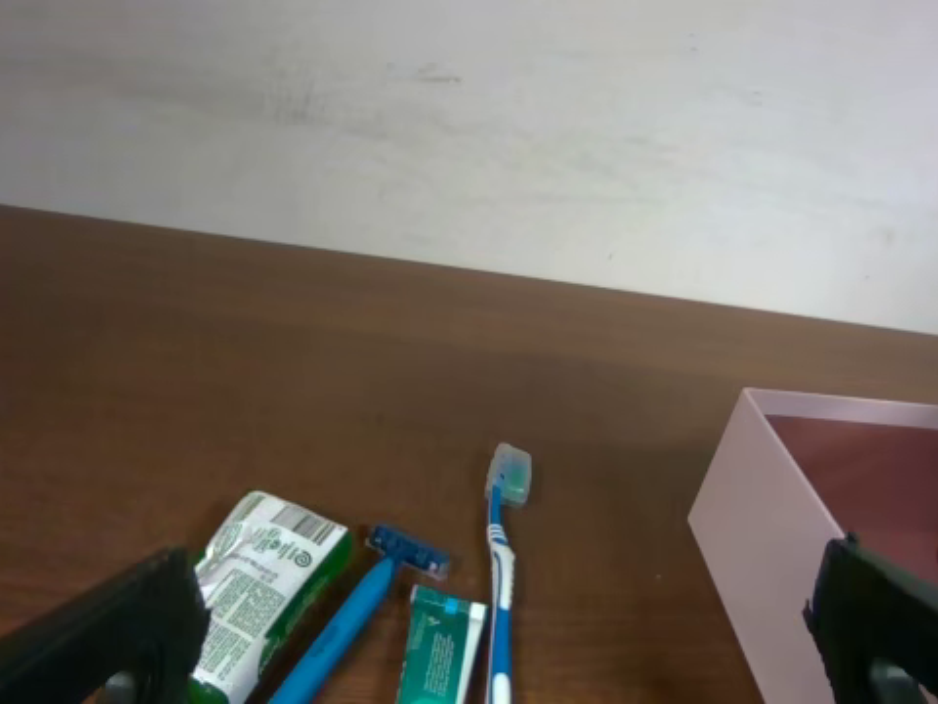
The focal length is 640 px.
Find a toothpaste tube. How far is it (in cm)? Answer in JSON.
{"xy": [448, 618], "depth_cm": 27.1}
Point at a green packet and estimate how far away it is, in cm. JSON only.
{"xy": [280, 548], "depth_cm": 26.2}
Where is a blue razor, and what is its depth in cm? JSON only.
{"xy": [405, 550], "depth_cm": 30.0}
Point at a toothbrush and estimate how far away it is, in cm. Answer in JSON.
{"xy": [509, 466], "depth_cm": 36.0}
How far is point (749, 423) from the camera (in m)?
0.31
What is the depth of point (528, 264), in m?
0.63
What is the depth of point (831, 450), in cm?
33.1
